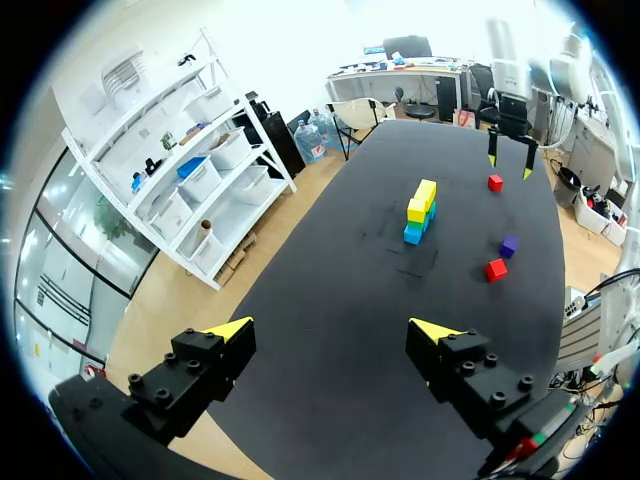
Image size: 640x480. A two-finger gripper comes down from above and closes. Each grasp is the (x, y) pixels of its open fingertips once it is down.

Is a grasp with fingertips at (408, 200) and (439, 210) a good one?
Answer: Yes

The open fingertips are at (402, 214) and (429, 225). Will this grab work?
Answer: Yes

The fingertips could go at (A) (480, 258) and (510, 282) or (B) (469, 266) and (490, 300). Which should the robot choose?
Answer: A

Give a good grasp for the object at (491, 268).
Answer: [[482, 258], [504, 290]]

